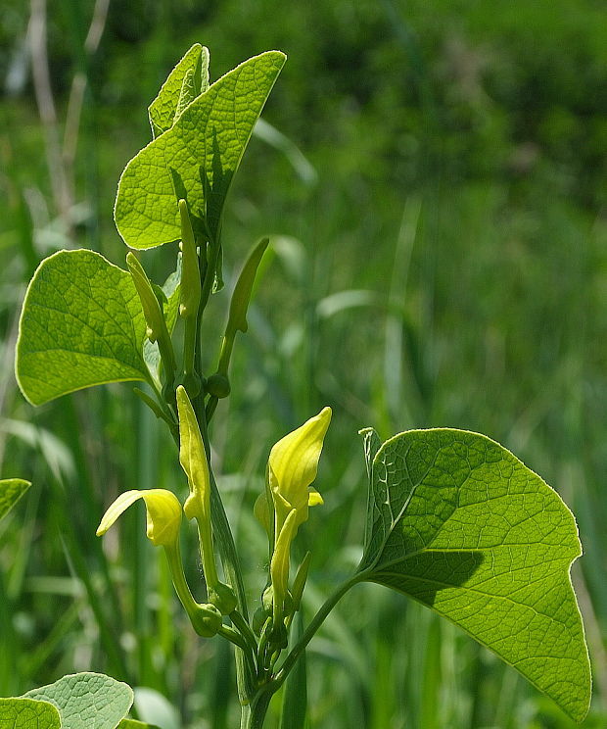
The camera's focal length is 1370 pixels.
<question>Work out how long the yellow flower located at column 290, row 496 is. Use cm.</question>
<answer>About 4 centimetres, I think.</answer>
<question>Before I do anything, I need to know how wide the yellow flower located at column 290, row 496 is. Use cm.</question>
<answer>Something like 1 centimetre.</answer>
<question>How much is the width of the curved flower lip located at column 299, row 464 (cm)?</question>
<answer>It measures about 1 centimetre.</answer>
